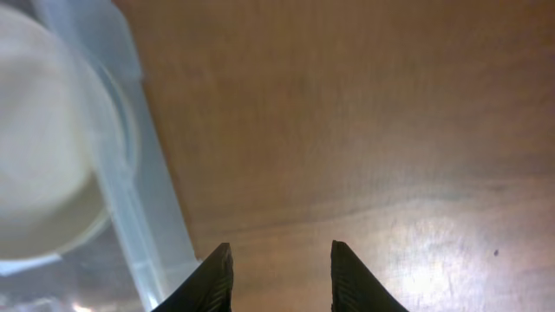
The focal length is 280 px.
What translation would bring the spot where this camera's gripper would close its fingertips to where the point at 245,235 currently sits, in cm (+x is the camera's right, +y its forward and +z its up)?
(-3.1, 21.1, -5.2)

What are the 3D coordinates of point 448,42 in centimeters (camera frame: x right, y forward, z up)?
(17.7, 28.4, 11.5)

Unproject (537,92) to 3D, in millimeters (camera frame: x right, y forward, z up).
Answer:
(274, 291, 66)

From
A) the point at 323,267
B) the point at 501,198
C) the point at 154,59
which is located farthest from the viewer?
the point at 501,198

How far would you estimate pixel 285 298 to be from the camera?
1.034ft

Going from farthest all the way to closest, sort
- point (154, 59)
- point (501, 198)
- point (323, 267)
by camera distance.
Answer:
point (501, 198), point (154, 59), point (323, 267)

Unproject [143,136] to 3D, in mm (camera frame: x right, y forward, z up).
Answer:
(-136, 291, 19)

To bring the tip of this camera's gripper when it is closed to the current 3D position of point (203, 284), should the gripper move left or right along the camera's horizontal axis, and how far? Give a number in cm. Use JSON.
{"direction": "left", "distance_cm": 1.6}

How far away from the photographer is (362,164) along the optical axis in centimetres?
29.8

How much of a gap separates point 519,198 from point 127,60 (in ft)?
1.443

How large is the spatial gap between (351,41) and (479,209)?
0.753ft

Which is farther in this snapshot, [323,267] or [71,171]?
[71,171]

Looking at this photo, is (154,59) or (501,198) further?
(501,198)

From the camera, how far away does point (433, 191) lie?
0.302 metres

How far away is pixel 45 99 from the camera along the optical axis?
283 mm

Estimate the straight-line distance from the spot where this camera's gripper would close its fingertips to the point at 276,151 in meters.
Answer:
0.204

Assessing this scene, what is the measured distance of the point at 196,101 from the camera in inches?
11.36

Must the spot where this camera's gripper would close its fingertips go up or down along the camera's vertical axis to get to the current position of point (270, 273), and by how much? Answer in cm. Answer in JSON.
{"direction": "down", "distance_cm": 9.6}

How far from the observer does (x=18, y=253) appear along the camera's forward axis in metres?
0.237

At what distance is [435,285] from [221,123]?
29.9 cm

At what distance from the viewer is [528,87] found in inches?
11.44

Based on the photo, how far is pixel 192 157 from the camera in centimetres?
29.5

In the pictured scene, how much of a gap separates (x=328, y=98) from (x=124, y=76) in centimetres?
20.8

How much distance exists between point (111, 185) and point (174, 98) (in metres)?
0.115

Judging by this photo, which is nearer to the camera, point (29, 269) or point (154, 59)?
point (154, 59)

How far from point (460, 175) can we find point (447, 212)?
0.043 m

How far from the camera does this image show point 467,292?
12.47 inches
